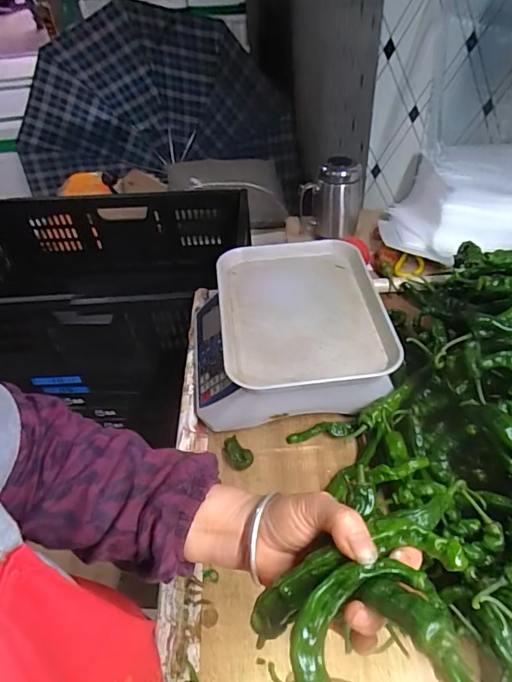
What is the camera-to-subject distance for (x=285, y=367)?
569 mm

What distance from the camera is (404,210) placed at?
923 millimetres

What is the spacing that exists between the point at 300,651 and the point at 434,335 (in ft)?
1.447

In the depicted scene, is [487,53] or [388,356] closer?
[388,356]

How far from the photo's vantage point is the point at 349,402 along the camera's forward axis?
1.928 ft

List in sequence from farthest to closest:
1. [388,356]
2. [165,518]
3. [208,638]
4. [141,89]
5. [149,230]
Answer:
1. [141,89]
2. [149,230]
3. [388,356]
4. [208,638]
5. [165,518]

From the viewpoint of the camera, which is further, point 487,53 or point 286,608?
point 487,53

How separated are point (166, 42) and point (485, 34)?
140.9 centimetres

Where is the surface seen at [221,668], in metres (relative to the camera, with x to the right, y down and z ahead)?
(-0.033, 0.319, 0.421)

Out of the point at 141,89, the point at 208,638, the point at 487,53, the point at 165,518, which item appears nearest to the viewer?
the point at 165,518

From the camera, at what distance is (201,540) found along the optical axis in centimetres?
32.8

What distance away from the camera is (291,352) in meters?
0.581

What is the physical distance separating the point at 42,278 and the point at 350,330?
0.970 meters

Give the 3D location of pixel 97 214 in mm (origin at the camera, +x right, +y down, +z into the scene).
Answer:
(-382, -302, 1181)

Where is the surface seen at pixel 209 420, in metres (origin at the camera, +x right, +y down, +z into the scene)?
(-0.059, 0.106, 0.596)

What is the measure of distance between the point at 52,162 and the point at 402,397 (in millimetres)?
1880

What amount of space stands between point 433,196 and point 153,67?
1.442 meters

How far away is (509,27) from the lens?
2.511 ft

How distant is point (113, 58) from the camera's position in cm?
189.6

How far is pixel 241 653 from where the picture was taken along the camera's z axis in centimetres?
42.8

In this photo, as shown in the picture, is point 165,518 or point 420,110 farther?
point 420,110

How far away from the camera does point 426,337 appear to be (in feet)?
1.941

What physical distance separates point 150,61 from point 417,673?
2083mm
